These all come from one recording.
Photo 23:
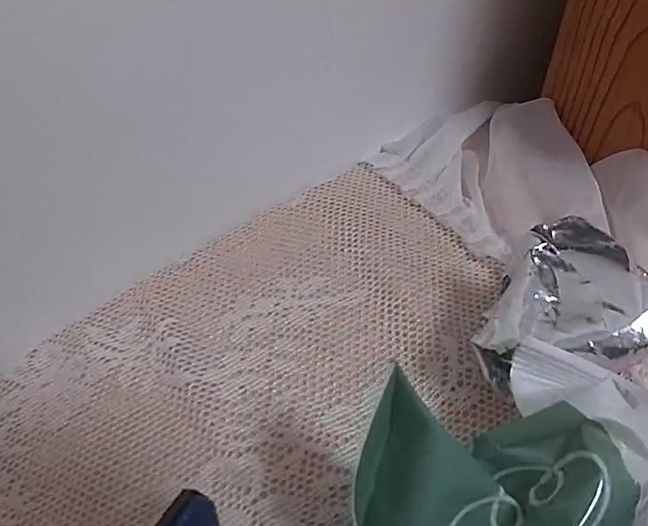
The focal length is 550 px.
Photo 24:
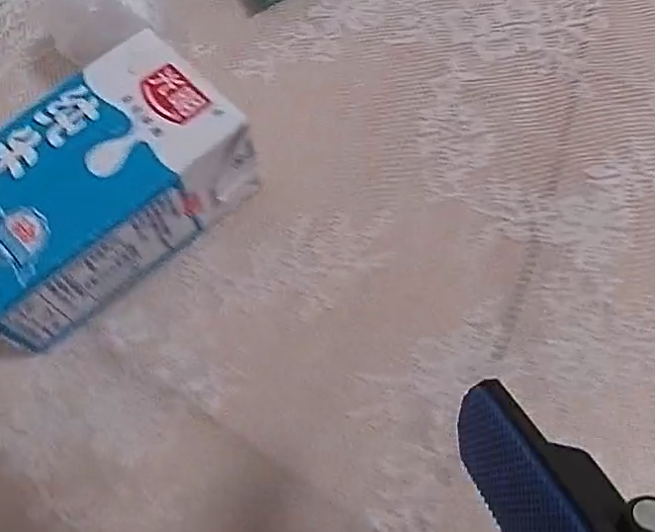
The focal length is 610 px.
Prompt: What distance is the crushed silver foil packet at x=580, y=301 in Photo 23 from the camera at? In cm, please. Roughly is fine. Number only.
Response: 13

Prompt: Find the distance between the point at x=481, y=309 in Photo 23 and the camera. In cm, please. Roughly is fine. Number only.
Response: 17

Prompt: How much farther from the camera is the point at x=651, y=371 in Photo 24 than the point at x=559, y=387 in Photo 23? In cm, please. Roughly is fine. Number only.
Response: 8

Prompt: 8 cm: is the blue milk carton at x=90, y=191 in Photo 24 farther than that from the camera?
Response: Yes

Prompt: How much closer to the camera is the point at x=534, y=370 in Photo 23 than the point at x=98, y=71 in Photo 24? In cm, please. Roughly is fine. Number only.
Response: 8

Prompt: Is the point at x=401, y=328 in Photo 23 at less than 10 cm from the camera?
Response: No

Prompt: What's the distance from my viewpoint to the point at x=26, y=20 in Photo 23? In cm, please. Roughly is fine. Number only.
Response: 11

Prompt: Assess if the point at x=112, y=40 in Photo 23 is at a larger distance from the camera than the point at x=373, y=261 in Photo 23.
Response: No

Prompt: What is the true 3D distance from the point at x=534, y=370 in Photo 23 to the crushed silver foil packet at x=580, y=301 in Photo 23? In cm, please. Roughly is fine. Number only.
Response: 3

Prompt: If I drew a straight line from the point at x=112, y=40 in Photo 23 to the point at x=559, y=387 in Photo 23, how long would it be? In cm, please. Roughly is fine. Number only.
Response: 14

